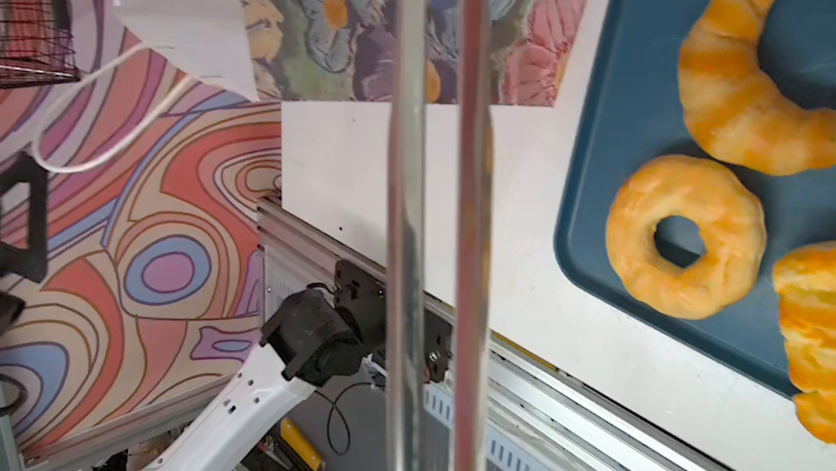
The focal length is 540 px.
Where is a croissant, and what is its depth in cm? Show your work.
Location: (745, 121)
Edges: (706, 10), (804, 170)
Apparent span = sqrt((804 - 706)**2 + (170 - 10)**2) = 188 px
Physical span ~ 10.7 cm
Depth = focal length * physical span / apparent span = 540 * 10.7 / 188 = 30.7 cm
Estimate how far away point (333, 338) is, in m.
0.546
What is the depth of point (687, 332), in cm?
40.4
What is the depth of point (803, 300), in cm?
31.3
